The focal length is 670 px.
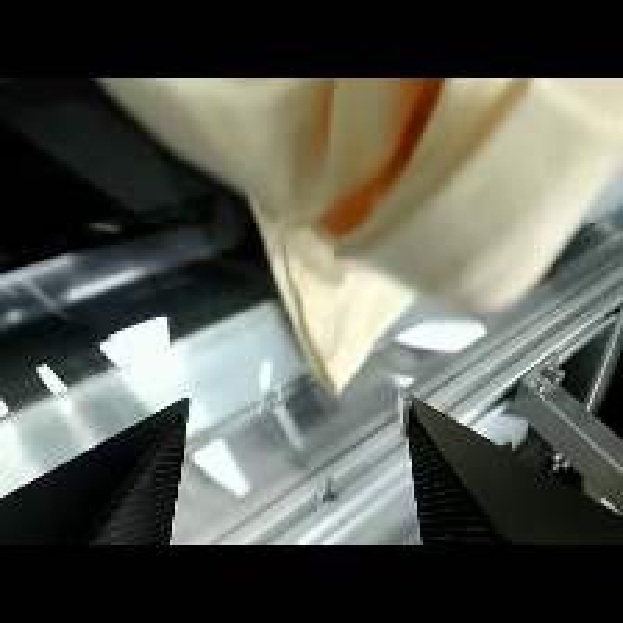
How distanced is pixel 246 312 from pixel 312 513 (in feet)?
0.33

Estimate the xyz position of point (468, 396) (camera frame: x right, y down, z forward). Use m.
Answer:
(0.084, 0.035, 0.315)

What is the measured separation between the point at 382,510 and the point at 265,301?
0.13 metres

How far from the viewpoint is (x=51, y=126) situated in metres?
0.14

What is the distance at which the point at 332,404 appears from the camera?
0.823 ft

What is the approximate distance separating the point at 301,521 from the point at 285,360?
73 millimetres

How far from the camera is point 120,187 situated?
0.496ft

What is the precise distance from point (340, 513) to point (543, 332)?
164 mm

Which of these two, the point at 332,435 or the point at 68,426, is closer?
the point at 68,426

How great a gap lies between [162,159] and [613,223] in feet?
1.00

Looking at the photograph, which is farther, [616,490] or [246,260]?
[616,490]

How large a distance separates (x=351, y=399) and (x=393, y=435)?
4.1 cm

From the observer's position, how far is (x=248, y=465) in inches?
9.05

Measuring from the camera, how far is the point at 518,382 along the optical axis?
335 mm

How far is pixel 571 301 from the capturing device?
0.38 meters

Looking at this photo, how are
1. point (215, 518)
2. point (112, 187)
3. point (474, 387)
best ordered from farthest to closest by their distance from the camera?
point (474, 387), point (215, 518), point (112, 187)

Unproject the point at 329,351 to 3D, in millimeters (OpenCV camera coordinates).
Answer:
(13, 10, 221)

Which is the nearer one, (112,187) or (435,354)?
(112,187)

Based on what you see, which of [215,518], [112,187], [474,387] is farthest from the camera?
[474,387]

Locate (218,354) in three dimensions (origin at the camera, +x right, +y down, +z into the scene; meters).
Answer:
(-0.021, 0.009, 0.193)

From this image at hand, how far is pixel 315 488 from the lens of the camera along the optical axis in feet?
0.85

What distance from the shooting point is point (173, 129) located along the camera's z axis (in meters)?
0.15

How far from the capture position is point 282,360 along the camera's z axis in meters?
0.21
